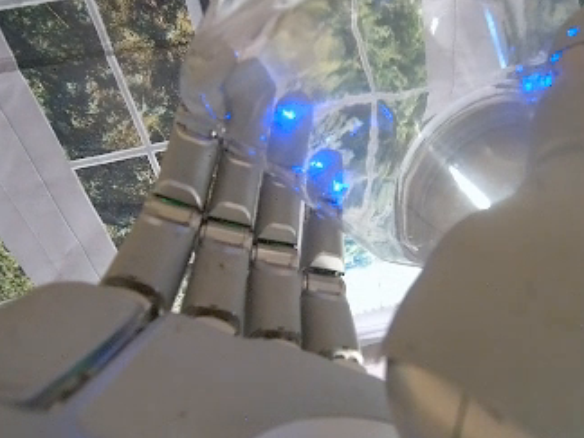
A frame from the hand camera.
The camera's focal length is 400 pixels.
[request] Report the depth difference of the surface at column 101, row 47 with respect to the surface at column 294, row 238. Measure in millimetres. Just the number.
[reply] 464
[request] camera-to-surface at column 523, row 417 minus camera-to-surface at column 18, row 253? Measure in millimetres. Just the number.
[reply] -676
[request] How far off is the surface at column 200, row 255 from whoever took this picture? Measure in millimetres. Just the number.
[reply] 110
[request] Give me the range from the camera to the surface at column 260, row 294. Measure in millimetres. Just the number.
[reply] 111
